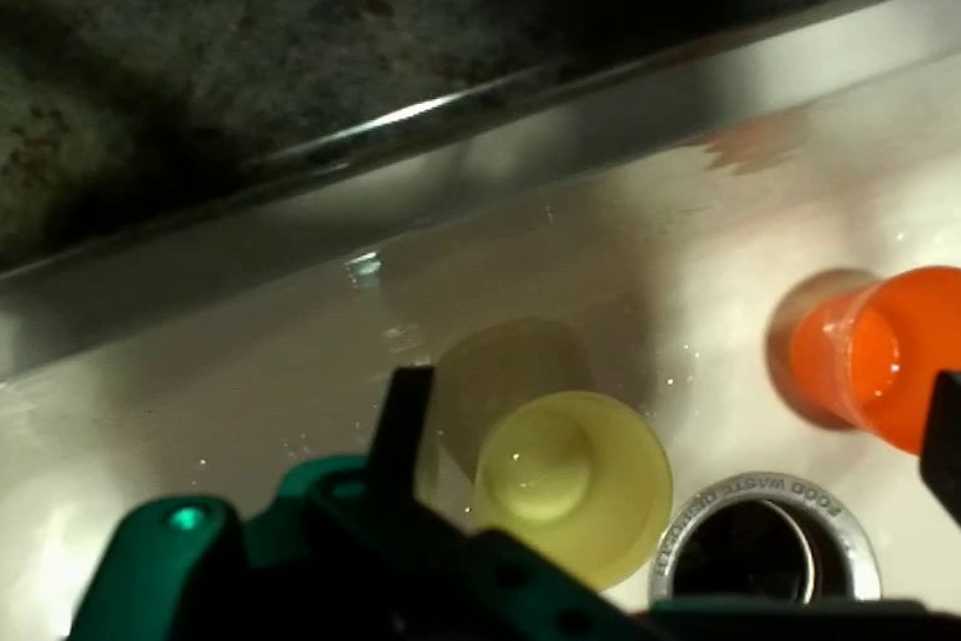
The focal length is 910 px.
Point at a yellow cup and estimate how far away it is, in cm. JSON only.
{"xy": [573, 489], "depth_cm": 41.8}
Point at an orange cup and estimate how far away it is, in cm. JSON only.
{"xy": [929, 322], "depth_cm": 41.0}
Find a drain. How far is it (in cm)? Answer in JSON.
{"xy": [764, 541], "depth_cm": 44.0}
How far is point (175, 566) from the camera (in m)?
0.100
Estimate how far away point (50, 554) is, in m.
0.404
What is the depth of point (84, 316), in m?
0.214
